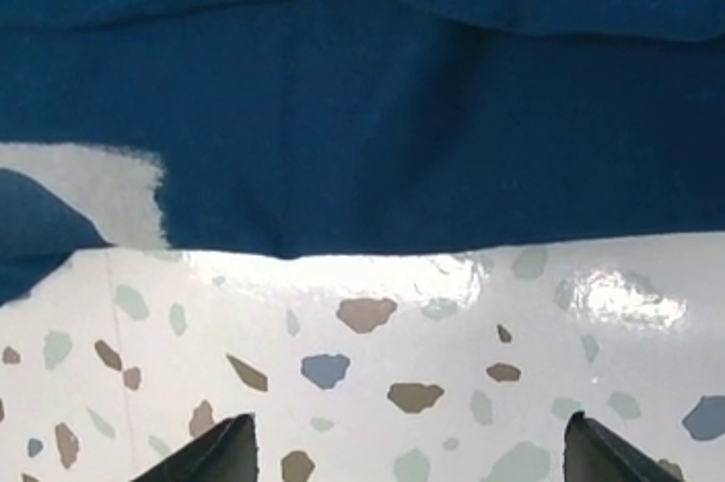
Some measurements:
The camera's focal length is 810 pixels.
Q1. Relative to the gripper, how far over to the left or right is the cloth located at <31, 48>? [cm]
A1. left by 11.8

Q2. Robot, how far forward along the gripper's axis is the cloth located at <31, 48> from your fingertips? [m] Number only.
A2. 0.146

